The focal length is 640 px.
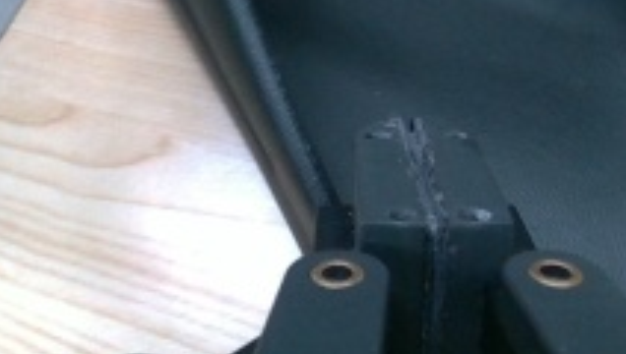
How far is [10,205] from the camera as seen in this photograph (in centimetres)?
17.9

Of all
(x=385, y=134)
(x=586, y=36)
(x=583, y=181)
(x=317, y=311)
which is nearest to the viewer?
(x=317, y=311)

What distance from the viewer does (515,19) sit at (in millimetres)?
169

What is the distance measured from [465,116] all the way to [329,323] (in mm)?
108

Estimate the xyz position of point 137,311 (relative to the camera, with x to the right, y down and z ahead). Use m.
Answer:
(-0.042, 0.032, 0.159)

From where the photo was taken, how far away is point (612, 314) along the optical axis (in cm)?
6.5

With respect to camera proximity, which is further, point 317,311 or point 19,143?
point 19,143

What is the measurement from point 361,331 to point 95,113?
0.141 m

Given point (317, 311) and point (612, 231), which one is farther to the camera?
point (612, 231)

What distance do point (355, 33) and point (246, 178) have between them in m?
0.052

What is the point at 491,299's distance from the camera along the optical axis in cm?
7.7

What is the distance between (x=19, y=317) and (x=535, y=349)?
0.461 feet

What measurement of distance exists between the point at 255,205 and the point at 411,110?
1.85 inches

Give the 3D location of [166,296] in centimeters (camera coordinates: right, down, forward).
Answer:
(-3.5, 2.9, 15.9)

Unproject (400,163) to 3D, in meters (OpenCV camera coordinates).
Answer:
(0.013, -0.002, 0.096)

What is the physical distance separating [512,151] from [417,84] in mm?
32

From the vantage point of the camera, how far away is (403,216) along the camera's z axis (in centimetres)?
8.1

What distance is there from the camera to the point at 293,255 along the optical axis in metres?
0.155

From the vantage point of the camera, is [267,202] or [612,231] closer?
[612,231]

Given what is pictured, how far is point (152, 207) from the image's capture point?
6.66 inches

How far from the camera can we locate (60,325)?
16.2cm

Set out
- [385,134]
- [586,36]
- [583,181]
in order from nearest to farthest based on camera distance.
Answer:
1. [385,134]
2. [583,181]
3. [586,36]

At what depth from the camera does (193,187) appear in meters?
0.169
